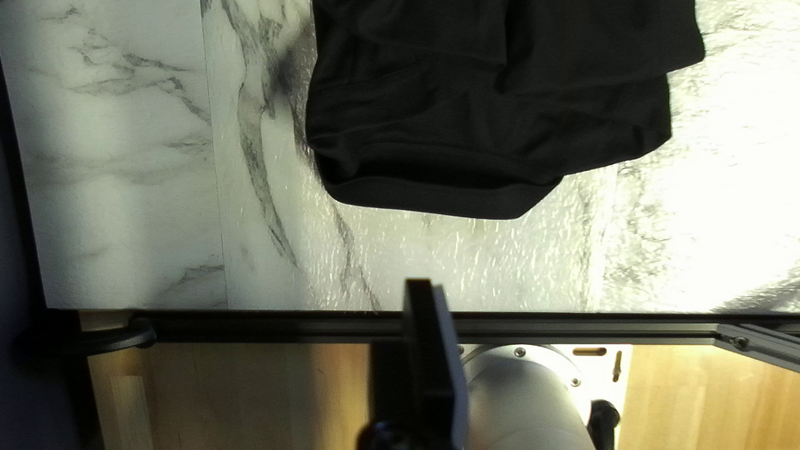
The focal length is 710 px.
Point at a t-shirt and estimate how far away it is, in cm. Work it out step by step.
Position in the image: (497, 99)
Opposite edges: (311, 81), (667, 81)
Size in the image = 667 - 311 = 356 px
True size ≈ 24.9 cm
Distance = focal length · true size / size in the image = 710 · 24.9 / 356 = 49.7 cm
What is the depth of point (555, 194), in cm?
54.3
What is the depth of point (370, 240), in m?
0.57
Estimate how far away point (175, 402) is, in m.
0.65
